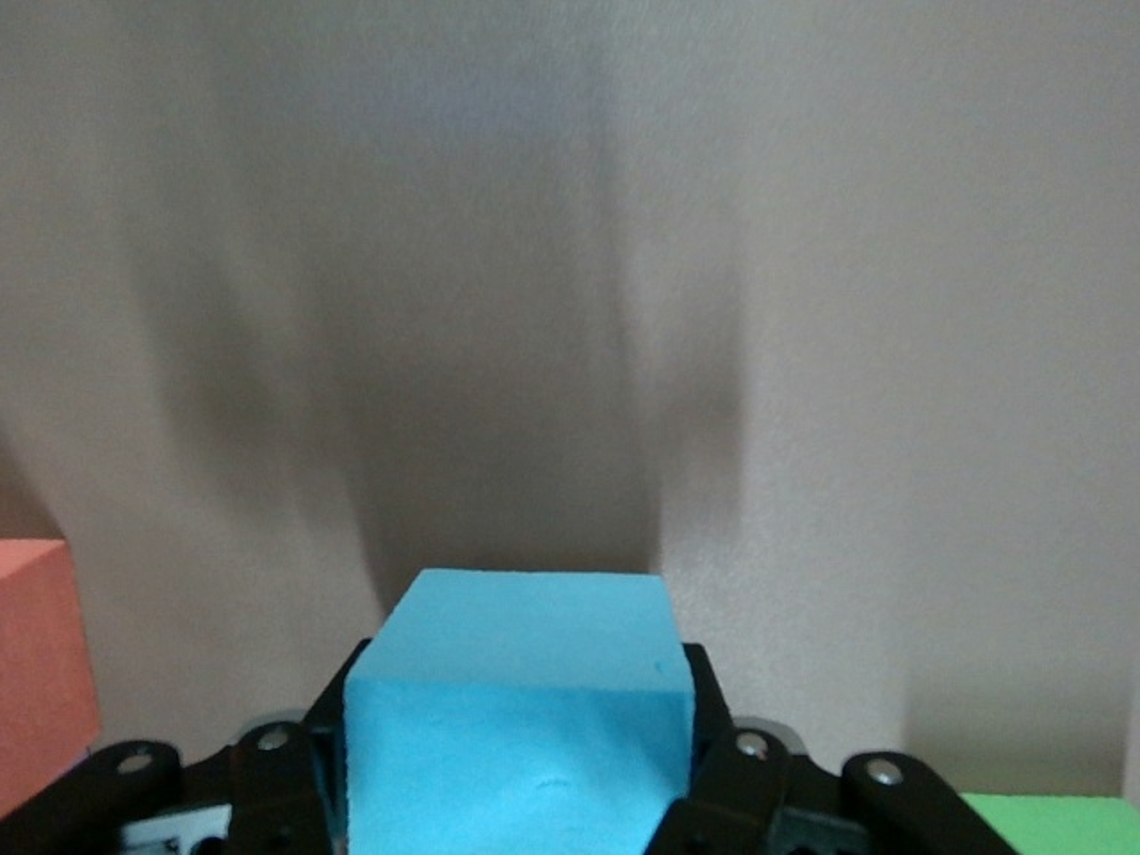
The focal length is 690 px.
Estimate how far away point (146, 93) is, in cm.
15.9
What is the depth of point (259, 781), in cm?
10.0
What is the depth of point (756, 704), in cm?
19.4
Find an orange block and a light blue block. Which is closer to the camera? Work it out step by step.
Orange block: pixel (48, 713), depth: about 17.9 cm
Light blue block: pixel (521, 702), depth: about 11.8 cm
Comparison: 11.8 < 17.9
Closer: light blue block
